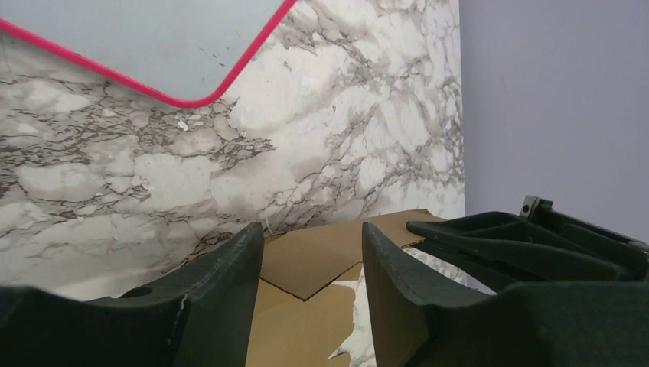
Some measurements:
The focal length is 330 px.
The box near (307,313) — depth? 351 millimeters
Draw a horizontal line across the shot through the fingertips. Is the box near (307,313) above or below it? below
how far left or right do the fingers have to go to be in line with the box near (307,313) left 14 millimeters
